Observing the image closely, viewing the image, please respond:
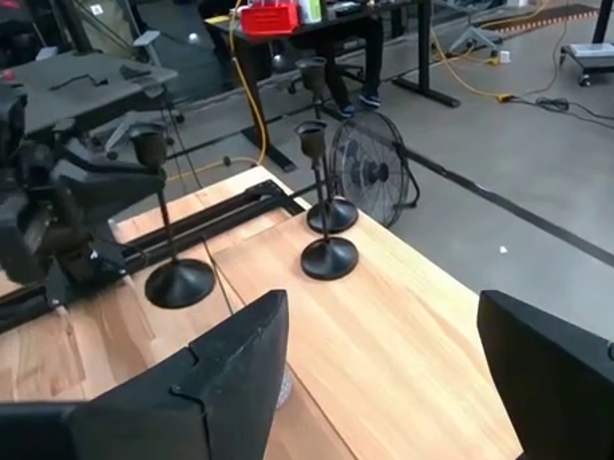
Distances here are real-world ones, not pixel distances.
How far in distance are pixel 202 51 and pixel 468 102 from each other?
210.7 centimetres

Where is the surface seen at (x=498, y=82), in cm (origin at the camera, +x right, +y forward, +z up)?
(149.9, 326.3, 115.9)

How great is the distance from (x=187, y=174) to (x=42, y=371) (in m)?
2.207

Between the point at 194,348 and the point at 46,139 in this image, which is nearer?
the point at 194,348

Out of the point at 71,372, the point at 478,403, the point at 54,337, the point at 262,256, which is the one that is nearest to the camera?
the point at 478,403

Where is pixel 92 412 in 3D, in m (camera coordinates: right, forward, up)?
(-0.018, 0.038, -0.015)

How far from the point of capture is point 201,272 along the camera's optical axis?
0.451 m

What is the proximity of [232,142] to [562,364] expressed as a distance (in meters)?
3.085

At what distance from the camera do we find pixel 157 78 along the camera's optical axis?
48.75 inches

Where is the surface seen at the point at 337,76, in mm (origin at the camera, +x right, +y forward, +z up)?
(225, 3076, 1086)

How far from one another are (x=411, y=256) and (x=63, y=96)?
110.0 centimetres

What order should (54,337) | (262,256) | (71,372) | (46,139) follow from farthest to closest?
(54,337), (71,372), (262,256), (46,139)

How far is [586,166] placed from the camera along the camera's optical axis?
223.5 cm

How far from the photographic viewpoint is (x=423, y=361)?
15.14 inches

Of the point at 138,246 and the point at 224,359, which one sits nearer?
the point at 224,359

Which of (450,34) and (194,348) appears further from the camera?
(450,34)

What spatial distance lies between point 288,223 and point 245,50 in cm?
204.0

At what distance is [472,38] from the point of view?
3851 mm

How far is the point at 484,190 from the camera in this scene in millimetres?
2225

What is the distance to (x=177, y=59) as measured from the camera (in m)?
3.408

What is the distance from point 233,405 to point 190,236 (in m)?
0.797

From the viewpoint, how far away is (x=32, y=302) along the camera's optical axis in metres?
0.751

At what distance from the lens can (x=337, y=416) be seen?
35.9cm
